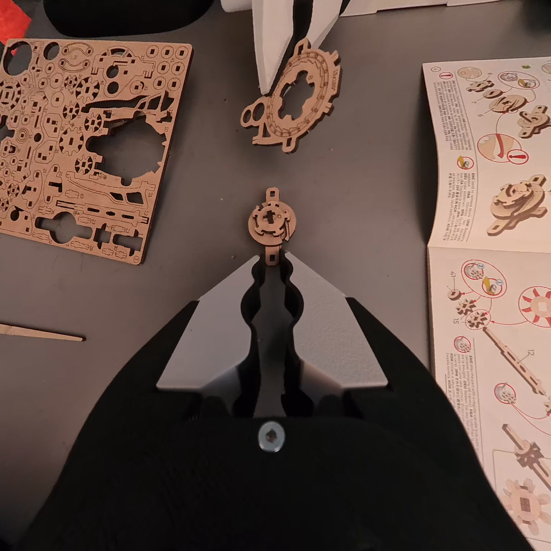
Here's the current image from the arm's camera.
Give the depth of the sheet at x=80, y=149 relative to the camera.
approximately 7.0 inches
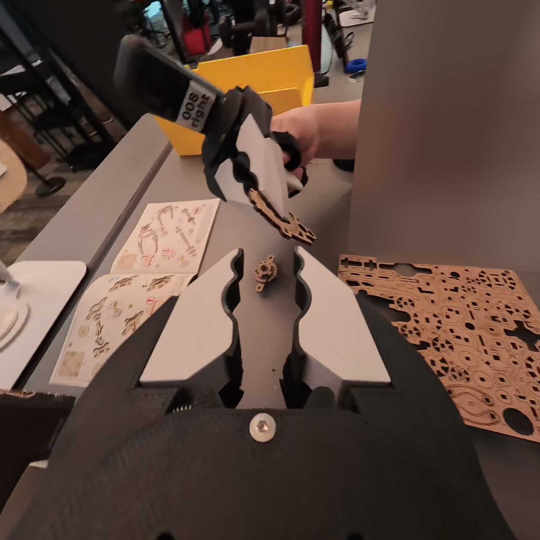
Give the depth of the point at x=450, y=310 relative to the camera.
approximately 8.7 inches
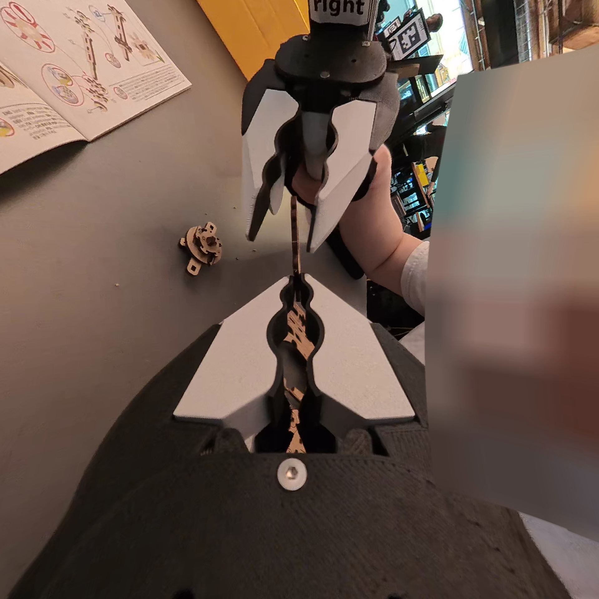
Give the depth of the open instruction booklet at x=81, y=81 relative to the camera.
approximately 6.5 inches
